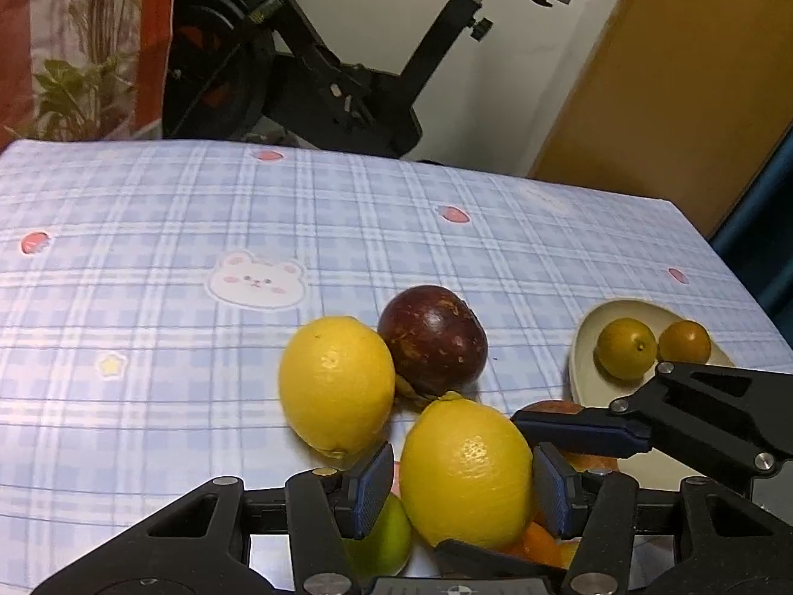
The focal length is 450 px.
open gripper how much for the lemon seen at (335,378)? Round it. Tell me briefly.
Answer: 2 inches wide.
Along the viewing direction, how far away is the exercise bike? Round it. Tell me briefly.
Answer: Looks like 32 inches.
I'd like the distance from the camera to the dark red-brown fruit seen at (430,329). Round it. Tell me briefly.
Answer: 8 inches from the camera.
